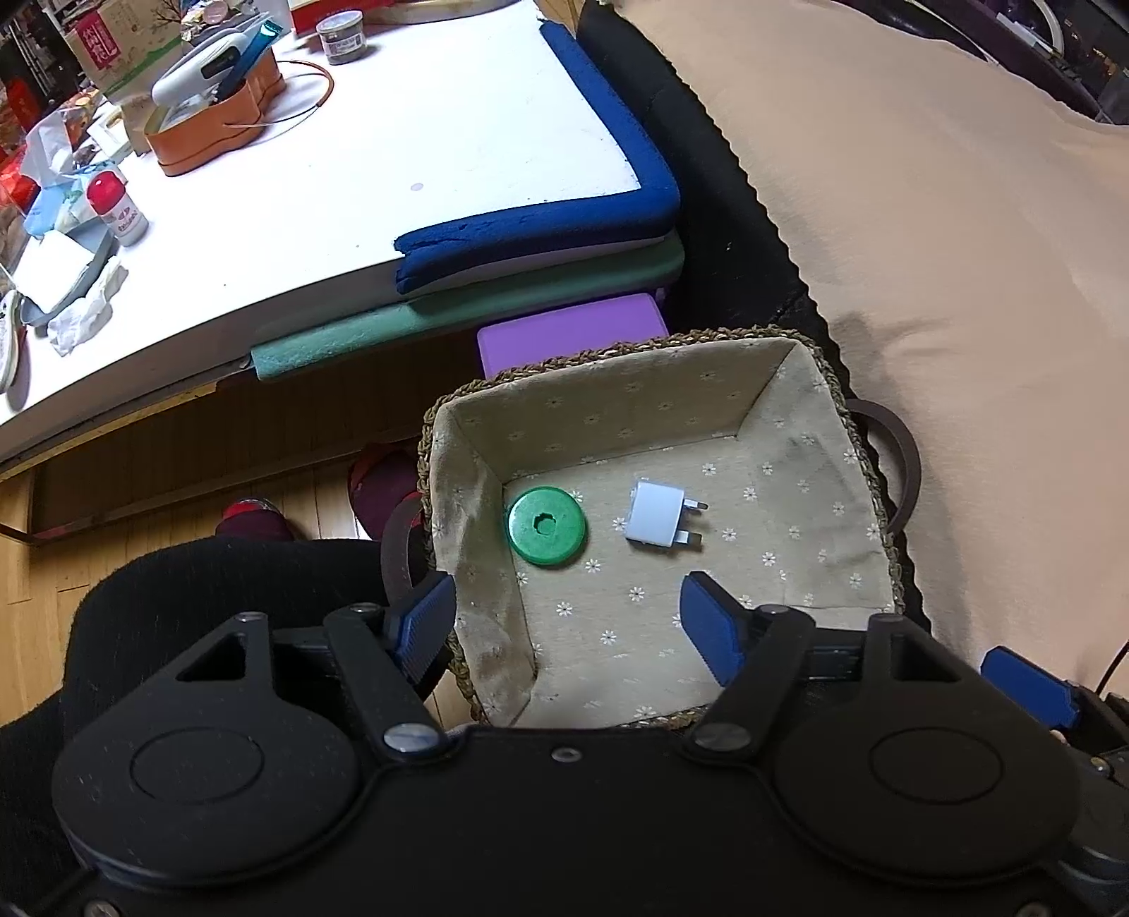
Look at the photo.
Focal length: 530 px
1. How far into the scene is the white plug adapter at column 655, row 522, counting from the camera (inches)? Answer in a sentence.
The white plug adapter at column 655, row 522 has a depth from the camera of 12.0 in.
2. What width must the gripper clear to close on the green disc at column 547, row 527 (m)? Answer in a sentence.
In reality, the green disc at column 547, row 527 is 0.049 m wide.
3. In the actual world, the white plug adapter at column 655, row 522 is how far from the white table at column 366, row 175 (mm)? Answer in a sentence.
The 3D distance between the white plug adapter at column 655, row 522 and the white table at column 366, row 175 comes to 354 mm.
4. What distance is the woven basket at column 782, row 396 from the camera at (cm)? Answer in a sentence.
Seen from the camera, the woven basket at column 782, row 396 lies at a depth of 30.4 cm.
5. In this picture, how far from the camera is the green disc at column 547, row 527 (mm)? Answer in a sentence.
From the lens, the green disc at column 547, row 527 is about 324 mm away.
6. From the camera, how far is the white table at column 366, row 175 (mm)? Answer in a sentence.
The white table at column 366, row 175 is at a depth of 367 mm.
